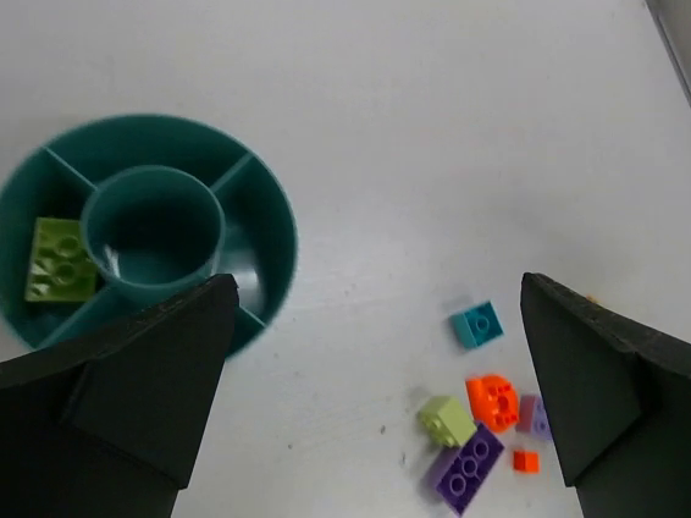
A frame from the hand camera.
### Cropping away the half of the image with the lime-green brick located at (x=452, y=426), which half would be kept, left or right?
left

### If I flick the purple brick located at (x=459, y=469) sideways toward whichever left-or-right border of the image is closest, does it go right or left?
right

